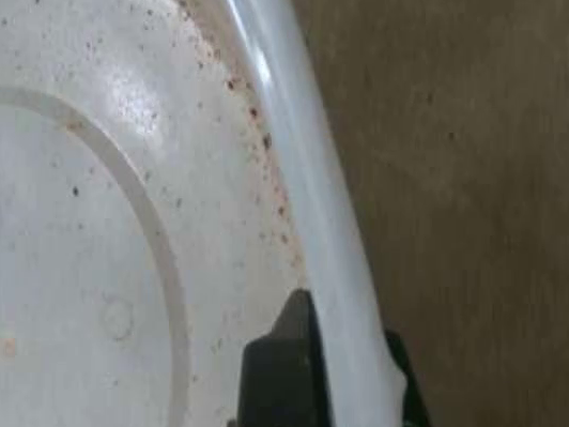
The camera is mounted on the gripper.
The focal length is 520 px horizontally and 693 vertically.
Need the farther of point x=328, y=85 and the container near x=14, y=321 from the camera.
1) point x=328, y=85
2) the container near x=14, y=321
Answer: 1
Please report the distance between the lens and point x=457, y=169.
1) 2.669 m
2) 1.358 m
3) 0.691 m
4) 0.351 m
Answer: 3
depth of point x=401, y=157
1) 0.713 m
2) 1.560 m
Answer: 1
Which is nearer in depth, point x=559, y=324 or point x=24, y=357?
1) point x=24, y=357
2) point x=559, y=324
Answer: 1
Estimate the camera's range to point x=445, y=133.
1) 0.688 m
2) 0.271 m
3) 0.432 m
Answer: 1
